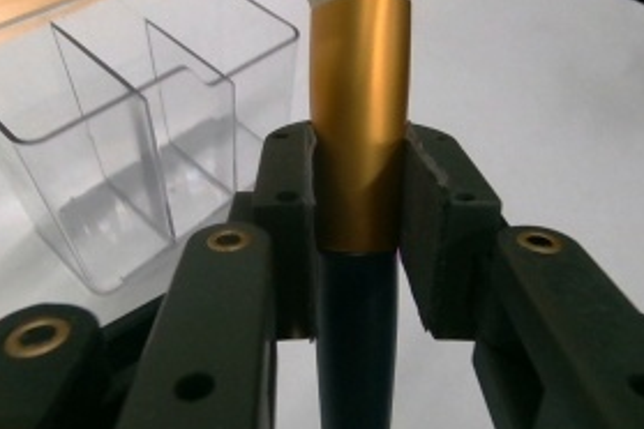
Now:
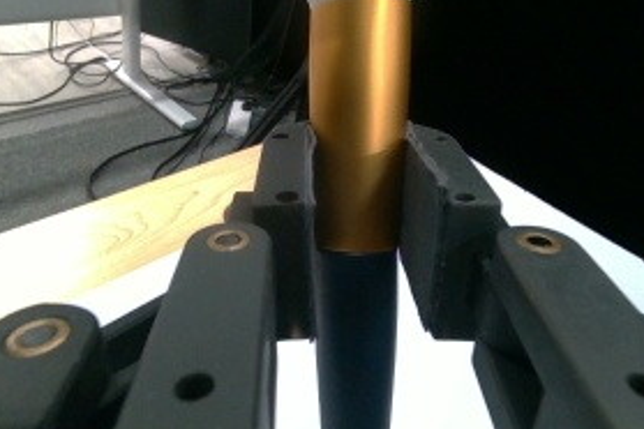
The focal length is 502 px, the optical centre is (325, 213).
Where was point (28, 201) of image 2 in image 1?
hidden
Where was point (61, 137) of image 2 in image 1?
out of view
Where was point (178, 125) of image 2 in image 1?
out of view
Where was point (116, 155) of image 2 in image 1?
out of view
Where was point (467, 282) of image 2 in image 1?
on the gripper
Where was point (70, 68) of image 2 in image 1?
out of view
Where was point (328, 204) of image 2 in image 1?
moved
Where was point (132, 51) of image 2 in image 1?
out of view
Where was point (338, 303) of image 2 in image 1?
on the gripper
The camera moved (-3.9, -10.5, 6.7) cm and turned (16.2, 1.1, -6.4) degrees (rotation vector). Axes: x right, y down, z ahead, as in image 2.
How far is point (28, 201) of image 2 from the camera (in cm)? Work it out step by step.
Same point in image 1: hidden, so can't triangulate
Estimated depth ≈ 127.1 cm
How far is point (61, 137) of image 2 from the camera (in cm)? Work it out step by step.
Same point in image 1: out of view, so can't triangulate
Estimated depth ≈ 152.2 cm
